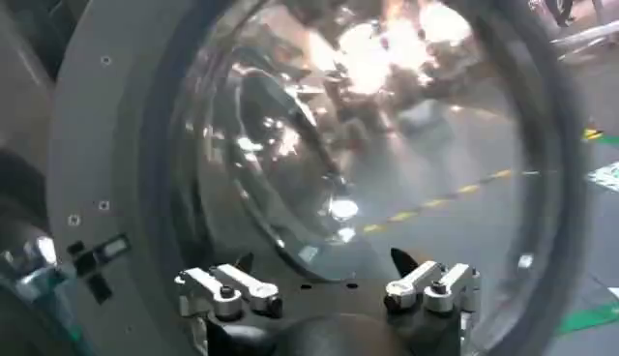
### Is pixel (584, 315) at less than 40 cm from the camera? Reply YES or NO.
NO

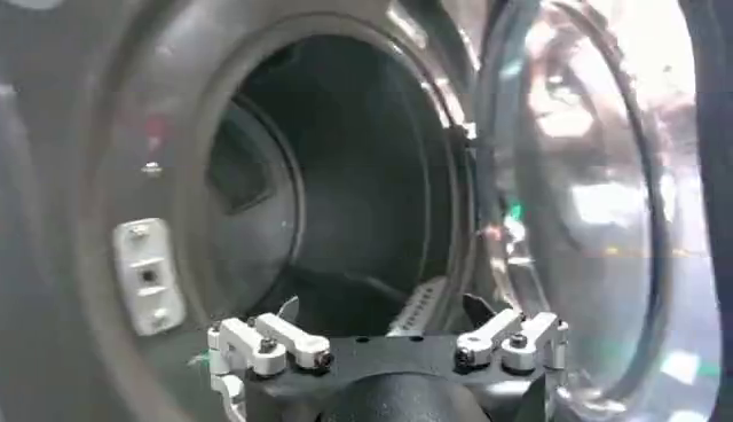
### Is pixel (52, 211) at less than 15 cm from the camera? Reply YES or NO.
NO

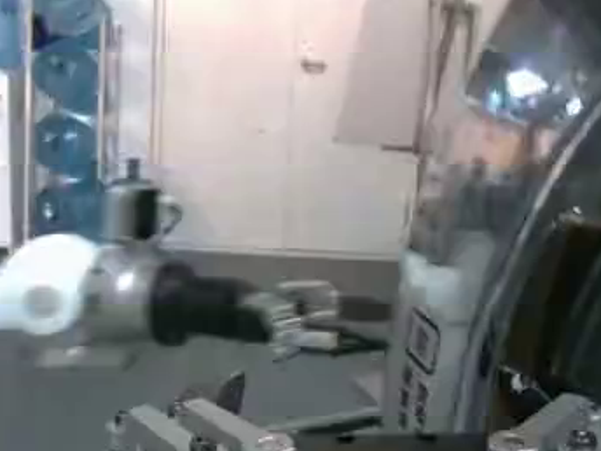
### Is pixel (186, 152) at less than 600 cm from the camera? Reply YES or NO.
YES

